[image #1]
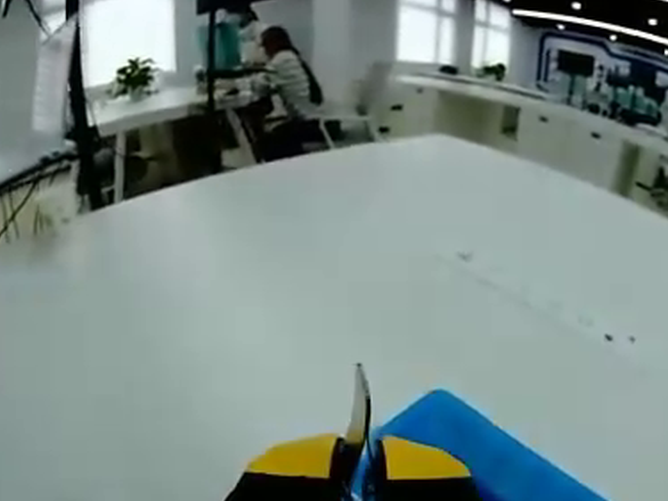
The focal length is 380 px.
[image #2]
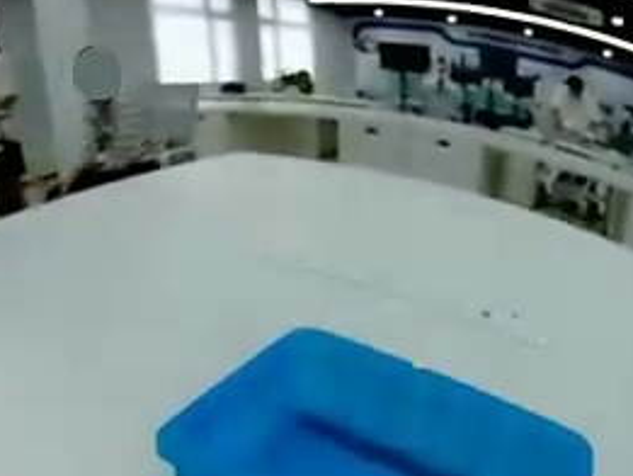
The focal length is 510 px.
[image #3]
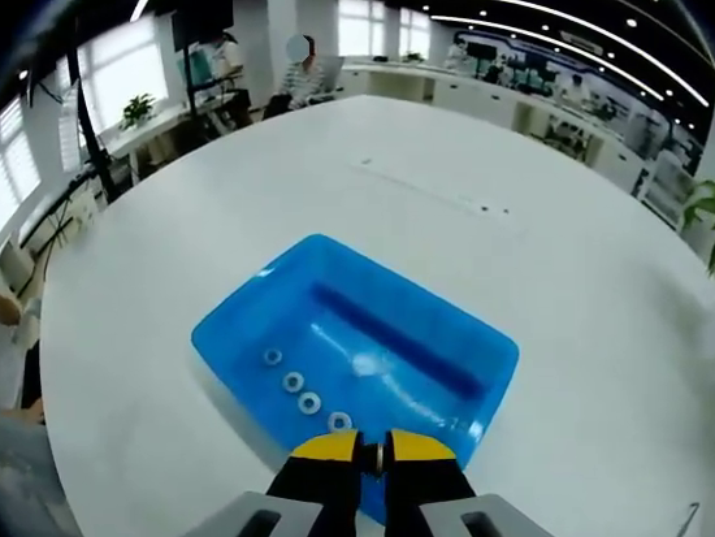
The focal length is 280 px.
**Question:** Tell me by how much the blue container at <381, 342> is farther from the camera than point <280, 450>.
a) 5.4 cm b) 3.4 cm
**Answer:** a

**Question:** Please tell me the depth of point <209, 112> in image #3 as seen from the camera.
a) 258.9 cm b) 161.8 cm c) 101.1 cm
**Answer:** b

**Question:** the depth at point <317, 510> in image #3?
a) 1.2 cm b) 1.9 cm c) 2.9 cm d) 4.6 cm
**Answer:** d

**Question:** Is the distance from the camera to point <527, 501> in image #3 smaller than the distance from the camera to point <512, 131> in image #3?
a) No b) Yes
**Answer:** b

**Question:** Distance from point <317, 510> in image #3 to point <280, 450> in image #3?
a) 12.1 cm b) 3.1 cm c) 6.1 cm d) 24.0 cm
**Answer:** a

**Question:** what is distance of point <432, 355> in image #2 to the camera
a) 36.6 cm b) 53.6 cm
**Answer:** a

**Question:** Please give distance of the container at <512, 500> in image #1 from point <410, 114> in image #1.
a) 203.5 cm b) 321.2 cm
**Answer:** b

